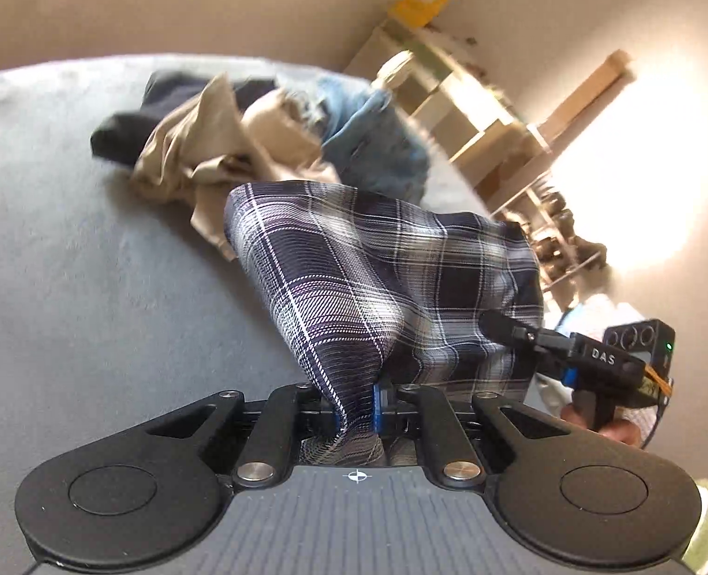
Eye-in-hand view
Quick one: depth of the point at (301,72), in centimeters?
~58.8 centimeters
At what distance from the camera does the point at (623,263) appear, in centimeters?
~135.6 centimeters
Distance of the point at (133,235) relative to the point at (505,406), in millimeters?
~339 millimeters
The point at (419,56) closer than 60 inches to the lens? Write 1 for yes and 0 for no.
1
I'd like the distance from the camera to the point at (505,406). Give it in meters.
~0.087 meters
